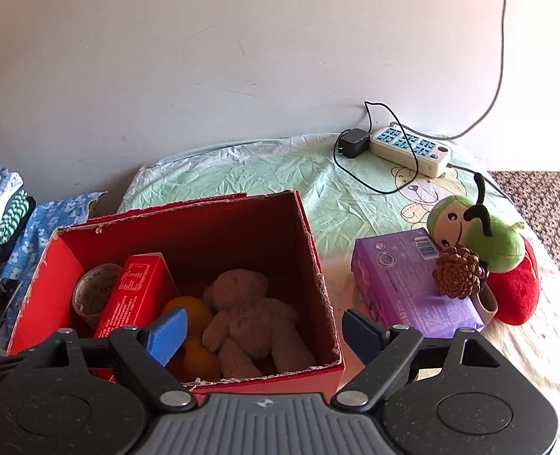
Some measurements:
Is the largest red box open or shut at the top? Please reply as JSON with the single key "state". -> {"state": "open"}
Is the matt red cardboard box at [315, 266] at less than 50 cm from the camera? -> yes
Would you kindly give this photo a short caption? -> Robot gripper over a cluttered tabletop
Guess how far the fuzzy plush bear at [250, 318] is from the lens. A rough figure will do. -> 30 cm
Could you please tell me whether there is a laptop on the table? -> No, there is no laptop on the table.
